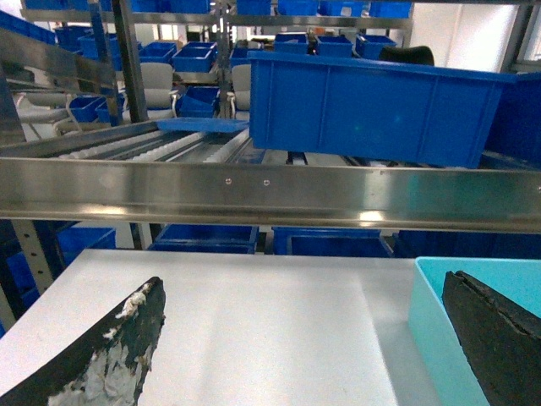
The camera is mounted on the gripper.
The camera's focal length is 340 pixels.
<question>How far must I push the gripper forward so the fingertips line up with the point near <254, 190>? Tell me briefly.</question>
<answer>Close to 36.9 cm.</answer>
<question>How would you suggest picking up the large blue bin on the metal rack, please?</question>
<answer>Grip its rim firmly and keep it level.</answer>
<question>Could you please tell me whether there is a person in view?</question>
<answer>No, there isn't.</answer>
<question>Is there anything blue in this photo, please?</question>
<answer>Yes, there are several blue containers in view.</answer>
